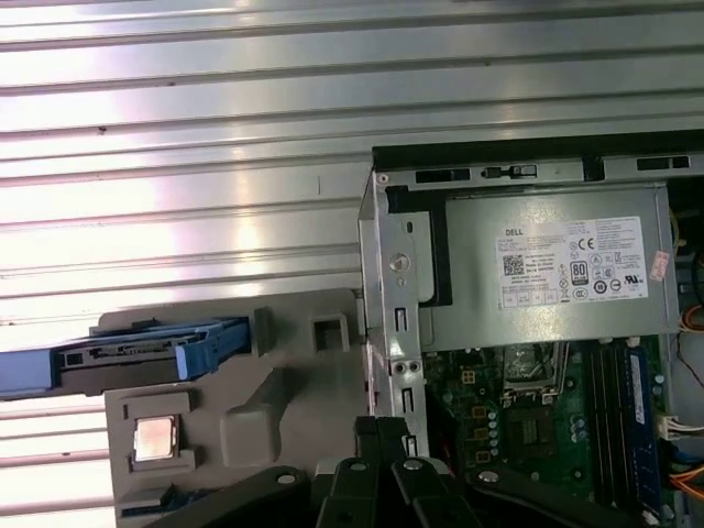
**Question:** Tell me how wide the square chip is. Tell me briefly.
**Answer:** About 34 mm.

**Question:** What's the distance to the power supply from the camera position? Tell me briefly.
**Answer:** Depth: 223 mm.

**Question:** What is the direct line distance between the fixture at (x=298, y=396) and the power supply at (x=550, y=274)? Tell me briefly.
**Answer:** Close to 231 mm.

